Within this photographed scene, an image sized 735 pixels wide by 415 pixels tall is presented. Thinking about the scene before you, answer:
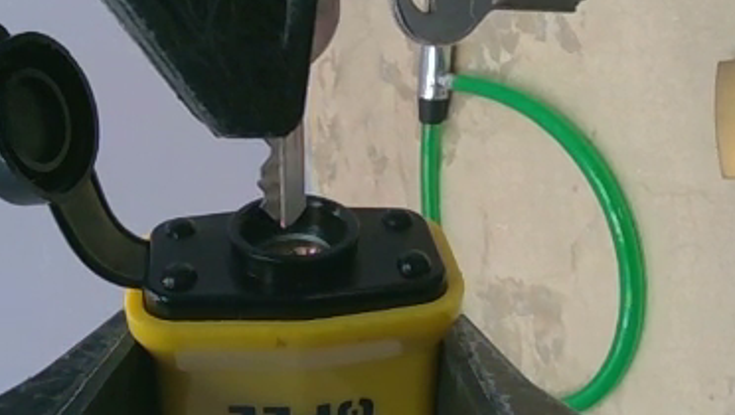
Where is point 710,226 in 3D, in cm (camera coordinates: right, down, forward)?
(17.4, 0.9, 43.6)

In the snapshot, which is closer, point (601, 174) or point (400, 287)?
point (400, 287)

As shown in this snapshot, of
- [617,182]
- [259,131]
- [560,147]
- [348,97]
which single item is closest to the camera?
[259,131]

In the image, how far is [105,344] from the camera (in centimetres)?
11.7

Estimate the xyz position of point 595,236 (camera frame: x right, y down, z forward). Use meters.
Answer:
(0.133, 0.017, 0.501)

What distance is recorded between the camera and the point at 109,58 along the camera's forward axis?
2.374ft

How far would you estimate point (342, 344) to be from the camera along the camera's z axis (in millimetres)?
118

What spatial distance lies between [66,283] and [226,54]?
637 mm

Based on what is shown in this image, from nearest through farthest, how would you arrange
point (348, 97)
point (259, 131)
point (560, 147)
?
point (259, 131) → point (560, 147) → point (348, 97)

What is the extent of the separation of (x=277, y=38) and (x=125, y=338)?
4.8 centimetres

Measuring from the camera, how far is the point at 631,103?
469 mm

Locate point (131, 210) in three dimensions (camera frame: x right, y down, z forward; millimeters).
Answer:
(-204, 2, 727)

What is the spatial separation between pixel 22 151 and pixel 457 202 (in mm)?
509

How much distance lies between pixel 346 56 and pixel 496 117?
19.0 cm

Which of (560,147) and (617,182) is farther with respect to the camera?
(560,147)

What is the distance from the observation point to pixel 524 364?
56.3 cm

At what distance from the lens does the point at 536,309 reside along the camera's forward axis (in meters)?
0.55

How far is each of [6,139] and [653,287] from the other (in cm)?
42.1

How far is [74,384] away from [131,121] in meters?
0.66

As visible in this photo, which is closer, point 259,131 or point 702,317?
point 259,131

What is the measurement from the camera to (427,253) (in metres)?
0.13

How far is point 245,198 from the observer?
785 mm

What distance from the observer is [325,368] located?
11.9cm
